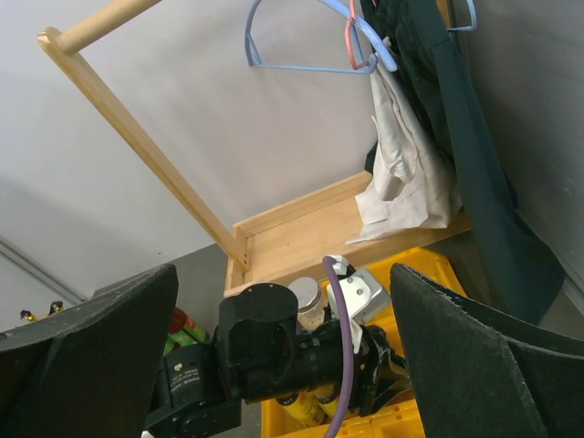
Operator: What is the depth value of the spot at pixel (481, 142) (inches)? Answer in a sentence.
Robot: Looking through the camera, the spot at pixel (481, 142) is about 16 inches away.
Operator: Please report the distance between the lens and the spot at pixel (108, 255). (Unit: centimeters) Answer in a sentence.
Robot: From where the picture was taken, the spot at pixel (108, 255) is about 102 centimeters away.
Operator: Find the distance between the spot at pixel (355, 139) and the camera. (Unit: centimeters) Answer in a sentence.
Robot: From the viewpoint of this photo, the spot at pixel (355, 139) is 83 centimeters away.
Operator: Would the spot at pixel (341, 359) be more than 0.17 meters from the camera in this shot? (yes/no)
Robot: yes
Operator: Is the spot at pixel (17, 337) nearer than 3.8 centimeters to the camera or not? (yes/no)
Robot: no
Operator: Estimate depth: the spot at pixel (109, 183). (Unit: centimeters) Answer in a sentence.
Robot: The spot at pixel (109, 183) has a depth from the camera of 87 centimeters.
